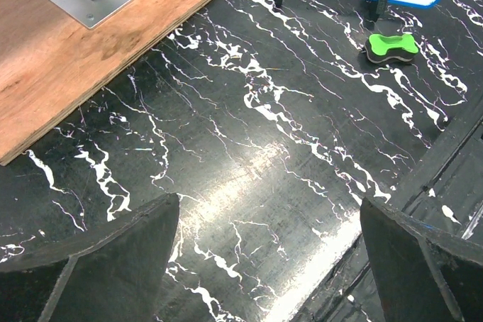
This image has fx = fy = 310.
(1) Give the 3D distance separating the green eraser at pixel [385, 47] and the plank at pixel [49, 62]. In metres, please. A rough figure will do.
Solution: That's roughly 0.42 m.
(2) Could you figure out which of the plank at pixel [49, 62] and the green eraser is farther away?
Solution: The green eraser is farther.
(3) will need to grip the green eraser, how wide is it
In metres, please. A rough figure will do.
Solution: Looks like 0.03 m.
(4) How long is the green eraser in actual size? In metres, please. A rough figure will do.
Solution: Roughly 0.08 m at its longest.
